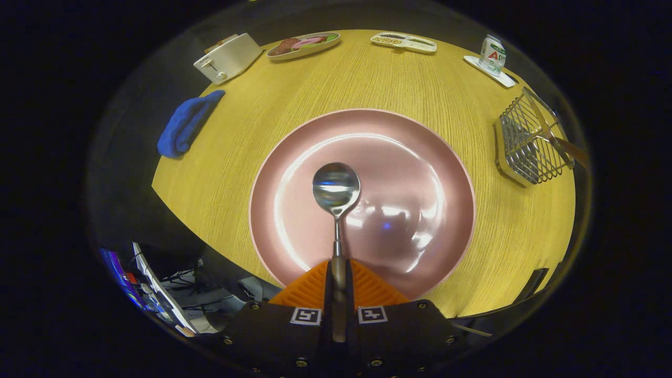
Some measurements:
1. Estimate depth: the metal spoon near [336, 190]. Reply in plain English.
The scene depth at the metal spoon near [336, 190] is 13.8 centimeters.
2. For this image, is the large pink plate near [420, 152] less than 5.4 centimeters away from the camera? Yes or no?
No.
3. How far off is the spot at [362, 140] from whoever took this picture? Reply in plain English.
From the viewpoint of this photo, the spot at [362, 140] is 15.0 centimeters away.
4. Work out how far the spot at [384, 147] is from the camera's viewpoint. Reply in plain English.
In this image, the depth of the spot at [384, 147] is roughly 14.5 centimeters.
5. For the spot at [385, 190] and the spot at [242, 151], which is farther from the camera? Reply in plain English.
Checking the spot at [385, 190] against the spot at [242, 151], the farther from the camera turns out to be the spot at [242, 151].
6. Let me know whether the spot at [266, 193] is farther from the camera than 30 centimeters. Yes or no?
No.
